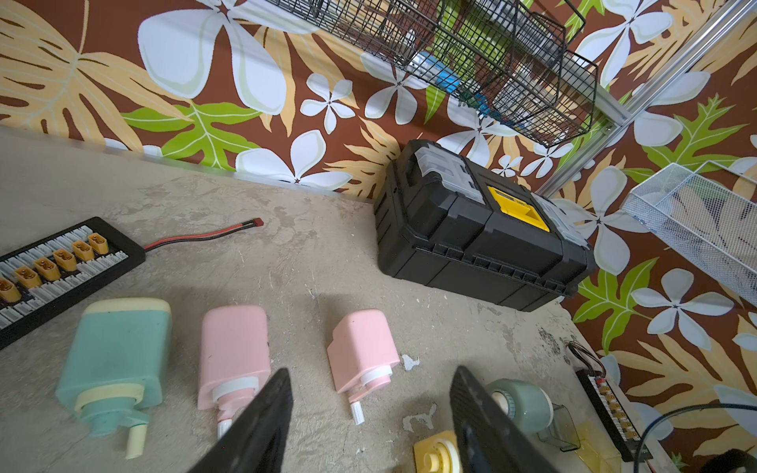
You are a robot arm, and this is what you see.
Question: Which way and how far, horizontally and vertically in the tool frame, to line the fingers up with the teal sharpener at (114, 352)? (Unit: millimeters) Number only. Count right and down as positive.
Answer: -189, 71

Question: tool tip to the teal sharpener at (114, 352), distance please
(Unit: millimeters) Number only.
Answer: 214

